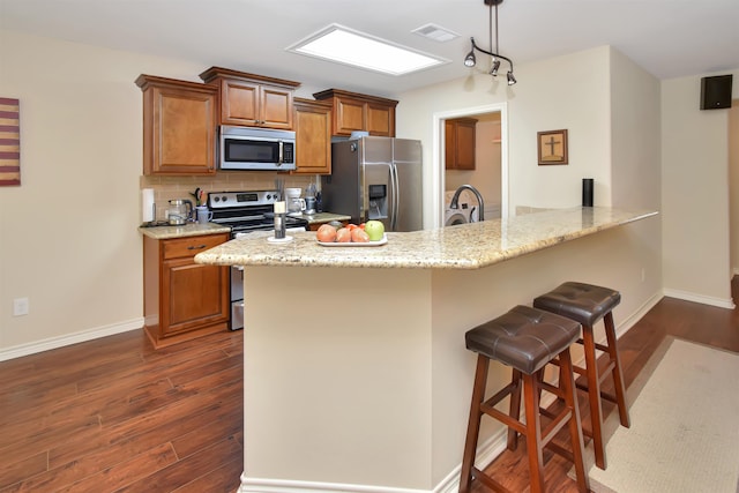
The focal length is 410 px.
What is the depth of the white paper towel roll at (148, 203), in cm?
355.7
